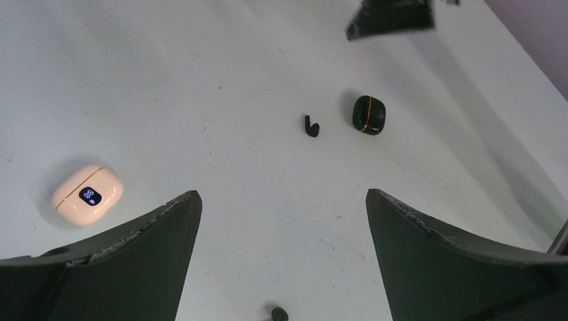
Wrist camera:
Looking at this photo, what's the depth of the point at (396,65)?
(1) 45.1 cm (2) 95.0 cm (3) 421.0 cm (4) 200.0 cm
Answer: (1)
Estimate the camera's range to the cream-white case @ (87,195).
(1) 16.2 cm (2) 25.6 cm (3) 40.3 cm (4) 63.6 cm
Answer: (2)
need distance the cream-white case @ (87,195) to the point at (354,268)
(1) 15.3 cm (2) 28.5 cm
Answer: (2)
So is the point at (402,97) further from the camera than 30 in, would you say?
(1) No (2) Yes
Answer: (1)
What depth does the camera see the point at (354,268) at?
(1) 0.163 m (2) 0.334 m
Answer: (2)
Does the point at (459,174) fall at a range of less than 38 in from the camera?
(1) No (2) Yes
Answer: (2)
